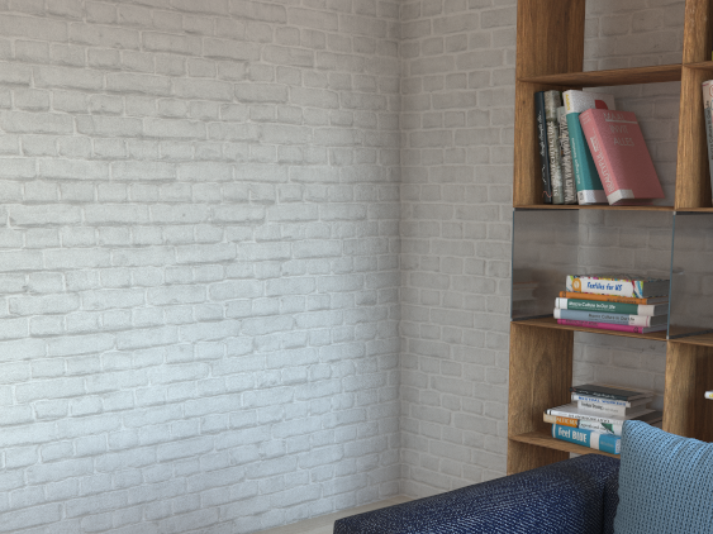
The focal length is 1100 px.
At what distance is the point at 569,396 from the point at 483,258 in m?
0.73

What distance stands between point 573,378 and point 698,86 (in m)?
1.29

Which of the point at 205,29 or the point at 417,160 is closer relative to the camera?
the point at 205,29

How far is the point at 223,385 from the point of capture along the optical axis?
435 centimetres

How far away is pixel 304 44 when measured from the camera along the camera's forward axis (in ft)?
14.9

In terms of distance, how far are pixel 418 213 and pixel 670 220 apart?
50.1 inches

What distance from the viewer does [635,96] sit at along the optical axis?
13.1ft

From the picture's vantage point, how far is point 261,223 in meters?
4.44

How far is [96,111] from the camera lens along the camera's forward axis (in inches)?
156

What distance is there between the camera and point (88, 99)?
3.95 metres

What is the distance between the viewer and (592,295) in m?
3.73

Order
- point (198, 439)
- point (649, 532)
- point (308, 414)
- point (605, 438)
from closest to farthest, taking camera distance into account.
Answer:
point (649, 532)
point (605, 438)
point (198, 439)
point (308, 414)

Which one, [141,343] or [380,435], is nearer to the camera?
[141,343]

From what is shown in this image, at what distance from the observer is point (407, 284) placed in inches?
194

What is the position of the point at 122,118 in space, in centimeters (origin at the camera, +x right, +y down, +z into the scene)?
(-81, -50, 403)

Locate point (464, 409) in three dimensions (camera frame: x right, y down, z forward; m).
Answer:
(0.46, 0.61, 4.69)

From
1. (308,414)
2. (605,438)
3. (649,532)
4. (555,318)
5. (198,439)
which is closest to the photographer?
(649,532)

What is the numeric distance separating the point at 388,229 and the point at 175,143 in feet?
3.60

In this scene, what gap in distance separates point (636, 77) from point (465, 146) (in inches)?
41.7

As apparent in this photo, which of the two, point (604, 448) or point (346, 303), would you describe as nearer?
point (604, 448)

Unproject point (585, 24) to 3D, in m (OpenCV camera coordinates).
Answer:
(0.84, -0.87, 4.15)

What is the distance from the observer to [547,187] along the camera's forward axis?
153 inches

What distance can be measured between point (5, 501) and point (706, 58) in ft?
8.86
